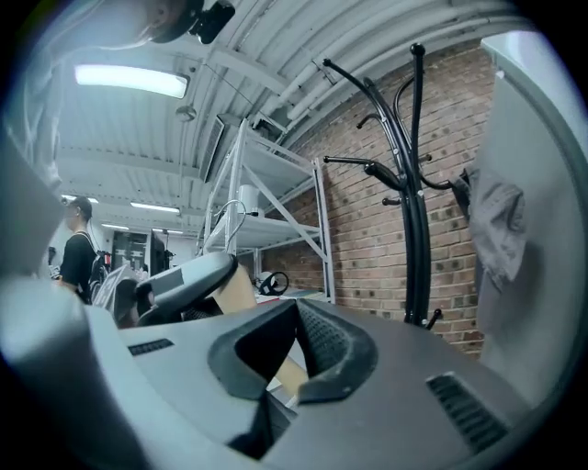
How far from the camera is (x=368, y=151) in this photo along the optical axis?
0.776 metres

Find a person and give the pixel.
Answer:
(79, 247)

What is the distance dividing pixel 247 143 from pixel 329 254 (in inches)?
31.76

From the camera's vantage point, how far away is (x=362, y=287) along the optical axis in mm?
749

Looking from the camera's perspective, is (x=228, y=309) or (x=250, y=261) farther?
(x=250, y=261)

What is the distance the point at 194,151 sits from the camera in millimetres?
1693

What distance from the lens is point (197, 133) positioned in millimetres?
1416

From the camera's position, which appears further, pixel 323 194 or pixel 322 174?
pixel 322 174

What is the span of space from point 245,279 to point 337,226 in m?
0.874

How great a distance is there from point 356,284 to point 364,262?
0.147 meters

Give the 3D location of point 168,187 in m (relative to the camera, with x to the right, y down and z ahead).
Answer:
(-2.827, -0.996, 2.391)

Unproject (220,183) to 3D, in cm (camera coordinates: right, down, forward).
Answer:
(-57.3, -37.5, 95.2)

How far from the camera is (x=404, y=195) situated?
0.769 ft

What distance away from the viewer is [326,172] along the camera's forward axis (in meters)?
1.039

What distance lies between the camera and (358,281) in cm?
77.3

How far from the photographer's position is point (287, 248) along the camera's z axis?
131.8 cm

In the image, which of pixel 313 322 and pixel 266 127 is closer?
pixel 313 322

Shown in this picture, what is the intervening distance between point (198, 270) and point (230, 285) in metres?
0.033
